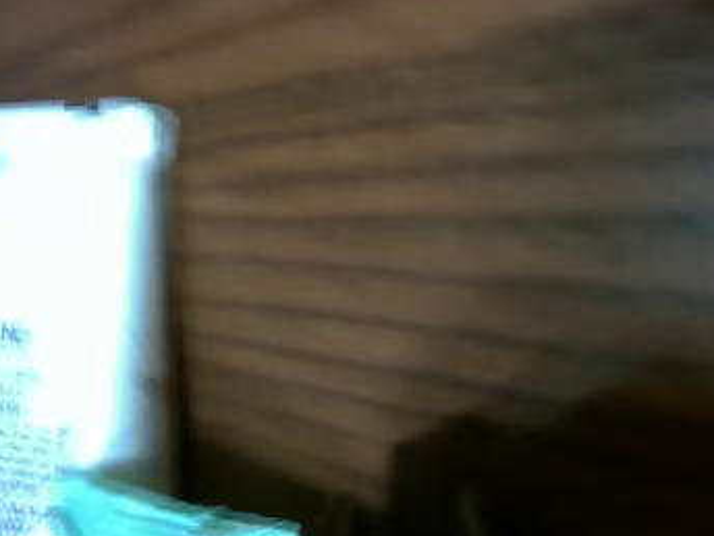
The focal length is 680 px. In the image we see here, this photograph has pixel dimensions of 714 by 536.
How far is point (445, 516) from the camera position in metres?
0.100

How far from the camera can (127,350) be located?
124 mm

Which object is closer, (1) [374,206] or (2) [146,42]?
(1) [374,206]

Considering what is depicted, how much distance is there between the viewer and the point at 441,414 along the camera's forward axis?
9.6cm

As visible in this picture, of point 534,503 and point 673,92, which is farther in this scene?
point 534,503

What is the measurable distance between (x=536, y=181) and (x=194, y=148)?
0.063 meters

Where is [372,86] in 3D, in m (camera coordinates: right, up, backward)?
(0.002, 0.025, -0.092)

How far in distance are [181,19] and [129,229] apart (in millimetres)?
37

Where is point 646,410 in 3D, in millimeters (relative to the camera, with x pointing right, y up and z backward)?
(34, -17, -77)

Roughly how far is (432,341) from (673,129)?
0.043 m

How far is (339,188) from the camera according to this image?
3.92 inches

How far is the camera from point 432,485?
0.329 ft

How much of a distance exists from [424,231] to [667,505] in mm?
46

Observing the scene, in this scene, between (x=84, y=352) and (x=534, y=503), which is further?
(x=84, y=352)

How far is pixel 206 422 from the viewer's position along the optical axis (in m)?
0.134

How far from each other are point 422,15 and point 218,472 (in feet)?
0.312

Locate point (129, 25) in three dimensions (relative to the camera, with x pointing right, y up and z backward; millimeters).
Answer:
(-40, 42, -122)

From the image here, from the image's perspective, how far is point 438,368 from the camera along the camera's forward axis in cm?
9.5

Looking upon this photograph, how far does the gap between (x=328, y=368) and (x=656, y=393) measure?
0.170ft

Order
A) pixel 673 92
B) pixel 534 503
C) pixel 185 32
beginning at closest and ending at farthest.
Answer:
pixel 673 92 < pixel 534 503 < pixel 185 32

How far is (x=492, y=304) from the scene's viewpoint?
87mm

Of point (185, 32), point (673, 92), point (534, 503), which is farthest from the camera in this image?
point (185, 32)

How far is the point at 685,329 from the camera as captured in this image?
72 mm
